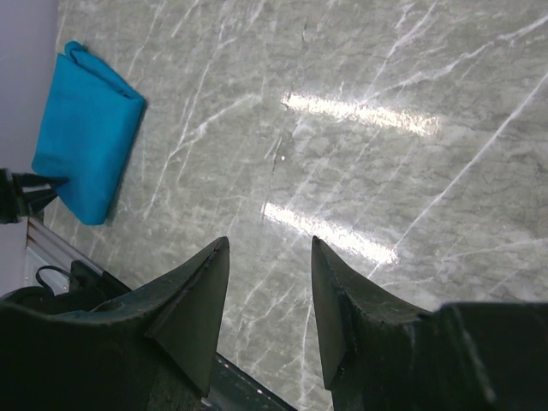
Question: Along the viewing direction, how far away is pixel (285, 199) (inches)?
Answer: Close to 13.7 in.

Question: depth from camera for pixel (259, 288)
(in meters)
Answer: About 0.374 m from the camera.

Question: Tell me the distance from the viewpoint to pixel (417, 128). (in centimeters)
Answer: It's about 27.5 cm away.

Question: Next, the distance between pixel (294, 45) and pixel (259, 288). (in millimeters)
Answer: It's about 256 mm.

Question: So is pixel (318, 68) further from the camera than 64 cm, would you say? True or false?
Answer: False.

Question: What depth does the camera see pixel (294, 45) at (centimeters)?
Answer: Estimated at 33.1 cm.

